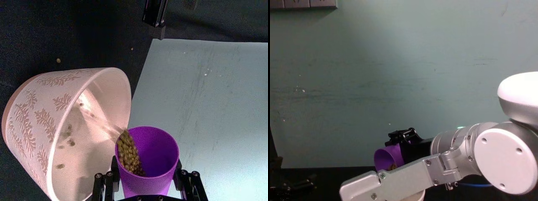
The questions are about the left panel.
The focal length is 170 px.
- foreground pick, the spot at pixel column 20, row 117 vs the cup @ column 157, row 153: spot at pixel column 20, row 117
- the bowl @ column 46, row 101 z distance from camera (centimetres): 12.1
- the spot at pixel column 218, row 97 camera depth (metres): 0.688
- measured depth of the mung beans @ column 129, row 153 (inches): 6.2
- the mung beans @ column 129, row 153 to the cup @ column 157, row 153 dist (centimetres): 2.7
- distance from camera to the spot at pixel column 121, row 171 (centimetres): 13.4
